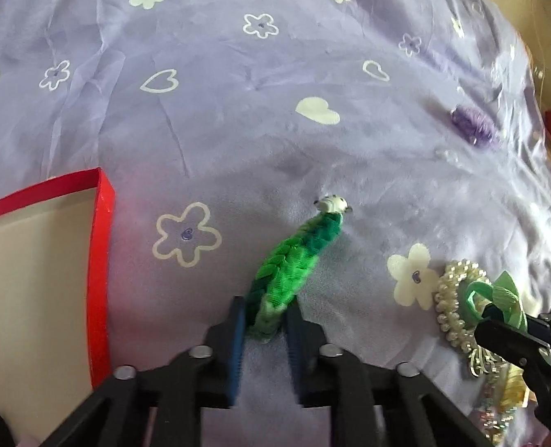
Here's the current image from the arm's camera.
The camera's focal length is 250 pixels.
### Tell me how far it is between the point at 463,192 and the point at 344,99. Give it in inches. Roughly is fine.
5

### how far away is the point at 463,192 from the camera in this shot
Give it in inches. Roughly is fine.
7

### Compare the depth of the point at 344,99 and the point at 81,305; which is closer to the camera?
point at 81,305

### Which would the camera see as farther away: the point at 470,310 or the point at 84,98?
point at 84,98

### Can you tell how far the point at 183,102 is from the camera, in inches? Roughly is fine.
7

